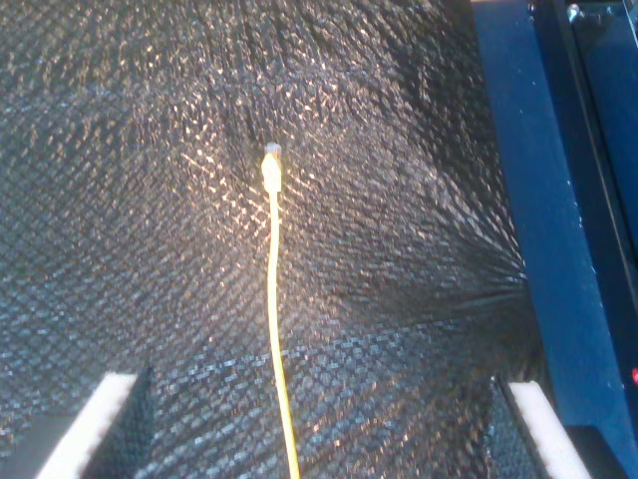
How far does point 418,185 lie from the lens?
47.3 cm

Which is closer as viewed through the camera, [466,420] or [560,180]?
[466,420]

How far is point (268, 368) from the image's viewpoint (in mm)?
424

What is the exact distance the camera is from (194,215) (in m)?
0.451

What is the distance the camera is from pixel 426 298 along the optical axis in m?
0.450

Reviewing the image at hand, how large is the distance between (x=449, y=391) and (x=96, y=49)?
36.8cm

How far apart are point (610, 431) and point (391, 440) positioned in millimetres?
183

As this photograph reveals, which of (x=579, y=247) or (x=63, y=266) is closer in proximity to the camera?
(x=63, y=266)

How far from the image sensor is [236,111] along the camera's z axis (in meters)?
0.473

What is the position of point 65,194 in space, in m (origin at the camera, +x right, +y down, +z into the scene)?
(-0.190, -0.031, 0.446)

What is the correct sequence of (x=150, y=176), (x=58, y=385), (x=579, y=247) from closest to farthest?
1. (x=58, y=385)
2. (x=150, y=176)
3. (x=579, y=247)

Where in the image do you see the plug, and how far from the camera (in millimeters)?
(269,168), 461 millimeters

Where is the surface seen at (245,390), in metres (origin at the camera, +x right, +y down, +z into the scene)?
(-0.055, 0.106, 0.419)

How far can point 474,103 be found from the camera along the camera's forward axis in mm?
497

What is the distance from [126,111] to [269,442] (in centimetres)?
26.5

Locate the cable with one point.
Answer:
[274, 330]

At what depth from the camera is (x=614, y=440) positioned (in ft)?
1.533

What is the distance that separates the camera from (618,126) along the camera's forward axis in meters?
0.518

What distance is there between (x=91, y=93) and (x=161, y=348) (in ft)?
0.661
